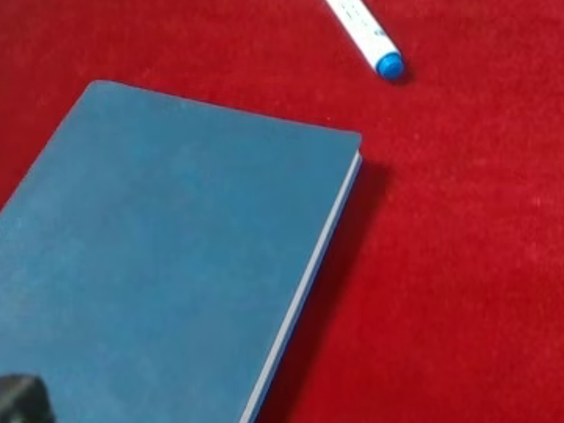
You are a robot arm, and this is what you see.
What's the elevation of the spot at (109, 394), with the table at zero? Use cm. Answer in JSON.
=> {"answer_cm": 1.8}
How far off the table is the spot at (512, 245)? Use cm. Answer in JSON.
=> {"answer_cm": 0.0}
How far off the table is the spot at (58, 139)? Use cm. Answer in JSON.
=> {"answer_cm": 1.6}
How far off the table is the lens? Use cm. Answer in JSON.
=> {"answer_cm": 38.2}
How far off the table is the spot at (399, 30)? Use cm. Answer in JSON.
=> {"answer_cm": 0.0}
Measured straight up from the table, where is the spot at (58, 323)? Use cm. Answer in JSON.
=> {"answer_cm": 1.7}
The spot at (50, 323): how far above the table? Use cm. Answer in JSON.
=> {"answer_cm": 1.7}
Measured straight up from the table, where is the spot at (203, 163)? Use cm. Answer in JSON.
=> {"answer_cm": 1.8}
